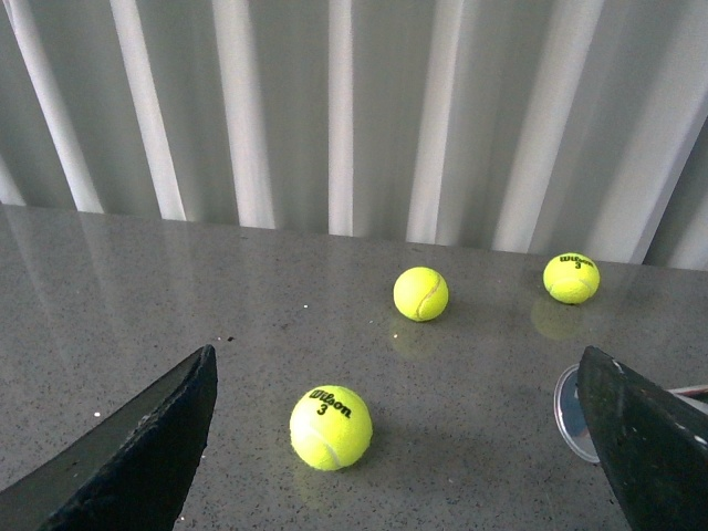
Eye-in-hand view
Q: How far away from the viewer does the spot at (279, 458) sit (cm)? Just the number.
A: 37
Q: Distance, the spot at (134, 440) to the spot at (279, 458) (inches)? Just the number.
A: 13
